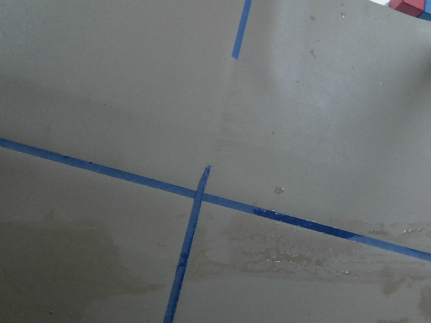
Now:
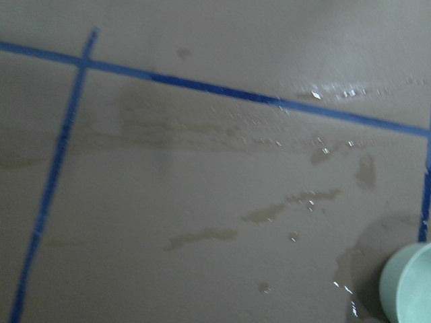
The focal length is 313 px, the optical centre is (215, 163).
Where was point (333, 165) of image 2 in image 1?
[400, 294]
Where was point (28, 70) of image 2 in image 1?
[152, 201]
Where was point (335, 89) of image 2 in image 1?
[397, 225]
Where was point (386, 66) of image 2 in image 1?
out of view
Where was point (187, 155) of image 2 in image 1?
[284, 284]
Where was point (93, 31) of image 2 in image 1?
[207, 168]
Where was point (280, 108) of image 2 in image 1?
[357, 241]
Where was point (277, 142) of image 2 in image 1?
[356, 273]
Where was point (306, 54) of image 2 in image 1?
[374, 196]
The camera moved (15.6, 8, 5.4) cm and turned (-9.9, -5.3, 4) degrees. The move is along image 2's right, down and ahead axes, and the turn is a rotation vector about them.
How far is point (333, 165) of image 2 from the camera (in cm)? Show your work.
Same point in image 1: (400, 294)
Lens distortion: small
Without the rotation = (400, 294) rotated by (9.9, 5.3, -4) degrees = (437, 226)
Disparity in x = 437 − 333 = 104 px
Pixels from centre = 437 − 215 = 222 px
Depth = (focal length × move right − pixels from centre × move ahead) ÷ disparity = (313 × 15.6 − 222 × 5.4) ÷ 104 = (4882.8 − 1198.8) ÷ 104 = 3684 ÷ 104 = 35.4 cm
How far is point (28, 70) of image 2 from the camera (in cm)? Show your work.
Same point in image 1: (152, 201)
Lens distortion: small
Without the rotation = (152, 201) rotated by (9.9, 5.3, -4) degrees = (183, 150)
Disparity in x = 183 − 28 = 155 px
Pixels from centre = 183 − 215 = -32 px
Depth = (focal length × move right − pixels from centre × move ahead) ÷ disparity = (313 × 15.6 − (-32) × 5.4) ÷ 155 = (4882.8 − (-172.8)) ÷ 155 = 5055.6 ÷ 155 = 32.6 cm
